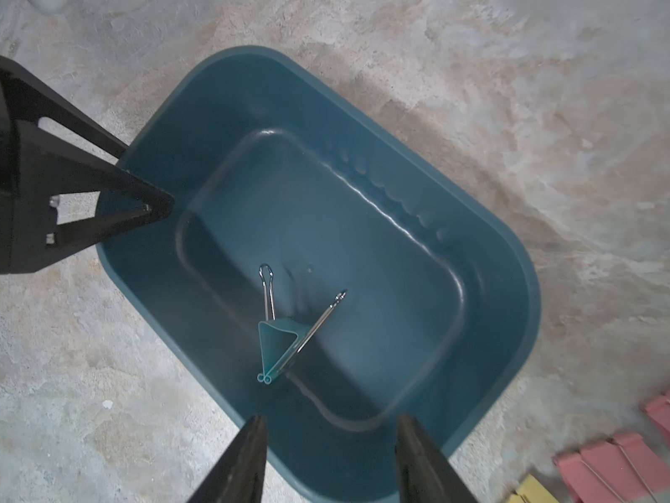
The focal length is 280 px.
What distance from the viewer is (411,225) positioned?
206 millimetres

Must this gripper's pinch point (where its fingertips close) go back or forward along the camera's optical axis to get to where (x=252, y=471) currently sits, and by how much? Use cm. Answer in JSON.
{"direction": "back", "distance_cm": 2.0}

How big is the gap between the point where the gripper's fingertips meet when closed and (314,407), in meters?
0.116

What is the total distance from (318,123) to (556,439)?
25.1 cm

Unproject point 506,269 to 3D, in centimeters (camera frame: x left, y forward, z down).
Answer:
(-9.1, 15.2, 1.0)

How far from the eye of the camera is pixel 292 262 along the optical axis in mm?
218

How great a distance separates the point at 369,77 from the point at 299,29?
77 millimetres

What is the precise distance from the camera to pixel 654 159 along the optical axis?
0.201m

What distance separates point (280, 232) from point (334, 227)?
0.043 meters

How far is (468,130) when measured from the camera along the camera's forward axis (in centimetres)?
22.1

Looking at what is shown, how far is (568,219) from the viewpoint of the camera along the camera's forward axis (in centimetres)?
20.2

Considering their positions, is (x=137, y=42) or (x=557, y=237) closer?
(x=557, y=237)

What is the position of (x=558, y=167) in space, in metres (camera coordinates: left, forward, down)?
(-0.160, 0.208, -0.056)

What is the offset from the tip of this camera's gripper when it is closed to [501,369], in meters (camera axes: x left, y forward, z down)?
(-0.082, 0.043, -0.002)

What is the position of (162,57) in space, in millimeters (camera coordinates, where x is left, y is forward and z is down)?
(162, 272, -169)

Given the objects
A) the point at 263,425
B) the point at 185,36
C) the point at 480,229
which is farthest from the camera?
the point at 185,36

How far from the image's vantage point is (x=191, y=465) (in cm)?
20.7

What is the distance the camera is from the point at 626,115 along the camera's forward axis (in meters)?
0.208

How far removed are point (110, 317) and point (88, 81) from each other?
218mm

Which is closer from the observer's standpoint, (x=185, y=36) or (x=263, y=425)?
(x=263, y=425)

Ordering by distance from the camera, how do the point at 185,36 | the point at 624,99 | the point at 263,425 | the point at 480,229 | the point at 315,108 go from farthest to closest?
1. the point at 185,36
2. the point at 624,99
3. the point at 315,108
4. the point at 480,229
5. the point at 263,425

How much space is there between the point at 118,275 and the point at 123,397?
0.122m

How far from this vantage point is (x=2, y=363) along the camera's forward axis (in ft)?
0.798

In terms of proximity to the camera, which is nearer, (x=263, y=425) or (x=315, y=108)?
(x=263, y=425)

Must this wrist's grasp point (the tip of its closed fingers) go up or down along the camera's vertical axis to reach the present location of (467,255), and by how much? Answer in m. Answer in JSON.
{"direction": "up", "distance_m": 0.053}

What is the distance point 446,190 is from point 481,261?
0.052 meters

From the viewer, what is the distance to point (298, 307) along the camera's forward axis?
0.696ft
